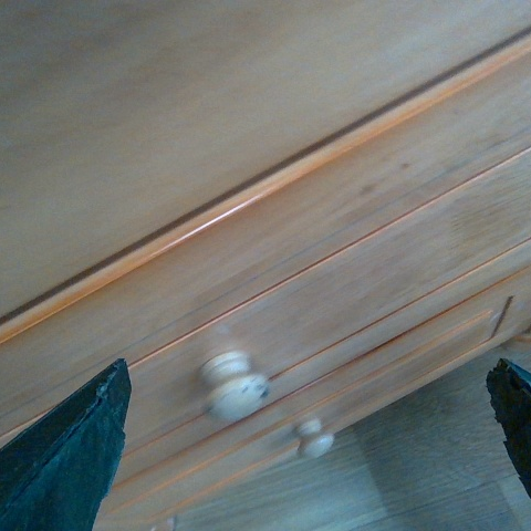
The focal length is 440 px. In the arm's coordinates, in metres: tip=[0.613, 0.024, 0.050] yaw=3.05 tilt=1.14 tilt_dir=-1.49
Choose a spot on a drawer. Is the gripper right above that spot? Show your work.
Drawer: at (378, 376)
Going straight down, the gripper lands at: (412, 511)
Offset right in the picture ~ 0.003 m
Offset up in the picture ~ 0.056 m
Picture right, in the arm's axes = (cos(yaw), sin(yaw)) = (cos(3.05), sin(3.05)) = (-0.996, 0.091)
Picture up, in the arm's axes = (-sin(yaw), cos(yaw)) = (-0.091, -0.996)
Move = offset right * picture right + offset up * picture up = 0.003 * (-0.996, 0.091) + 0.056 * (-0.091, -0.996) = (-0.008, -0.056) m
New position = tip + move = (0.613, 0.024) + (-0.008, -0.056) = (0.605, -0.032) m
Length of the move = sqrt((-0.008)**2 + (-0.056)**2) = 0.057 m
Lined up (within 0.02 m)? 0.057 >= 0.02, so no
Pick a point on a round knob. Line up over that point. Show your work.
Round knob: at (238, 393)
Going straight down, the gripper lands at: (412, 511)
Offset right in the picture ~ -0.035 m
Offset up in the picture ~ 0.013 m
Picture right, in the arm's axes = (cos(yaw), sin(yaw)) = (cos(3.05), sin(3.05)) = (-0.996, 0.091)
Picture up, in the arm's axes = (-sin(yaw), cos(yaw)) = (-0.091, -0.996)
Move = offset right * picture right + offset up * picture up = -0.035 * (-0.996, 0.091) + 0.013 * (-0.091, -0.996) = (0.034, -0.016) m
New position = tip + move = (0.613, 0.024) + (0.034, -0.016) = (0.647, 0.008) m
Length of the move = sqrt(0.034**2 + (-0.016)**2) = 0.038 m
Lined up already (within 0.02 m)? 0.038 >= 0.02, so no
